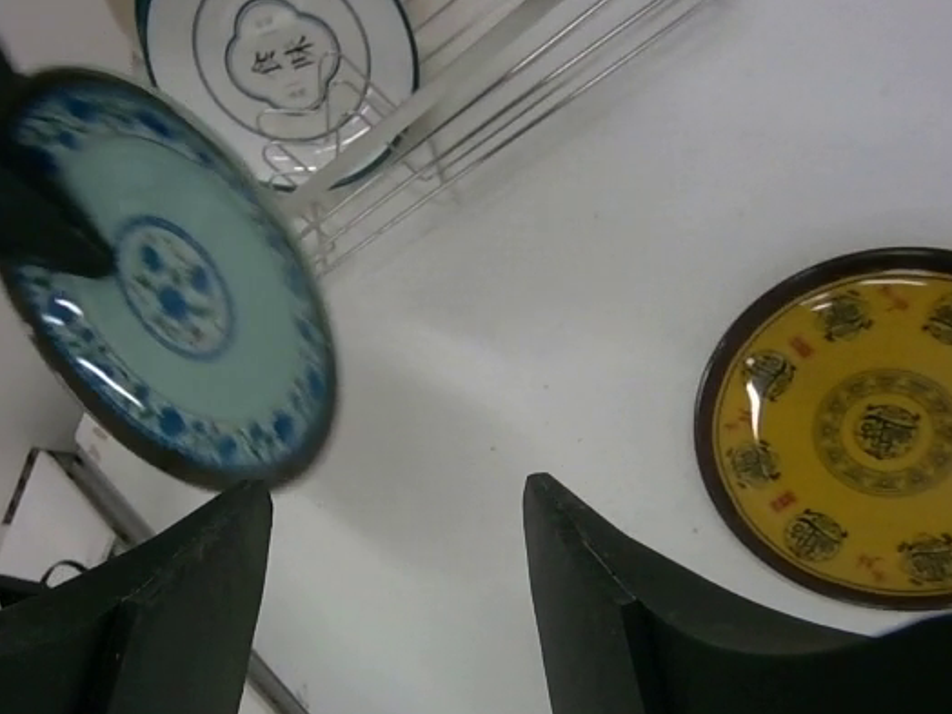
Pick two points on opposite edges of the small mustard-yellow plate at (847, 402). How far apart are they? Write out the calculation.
Actual size ≈ 14.6 cm
Edge pixels: (847, 257), (847, 598)
Apparent size = 598 - 257 = 341 px
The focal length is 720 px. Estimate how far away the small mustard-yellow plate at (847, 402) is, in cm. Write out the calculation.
Depth = focal length · actual size / apparent size = 720 · 14.6 / 341 = 30.8 cm
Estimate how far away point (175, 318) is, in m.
0.253
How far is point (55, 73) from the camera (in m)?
0.197
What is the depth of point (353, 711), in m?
0.453
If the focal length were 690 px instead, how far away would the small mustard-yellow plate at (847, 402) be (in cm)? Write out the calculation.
Depth = focal length · actual size / apparent size = 690 · 14.6 / 341 = 29.5 cm
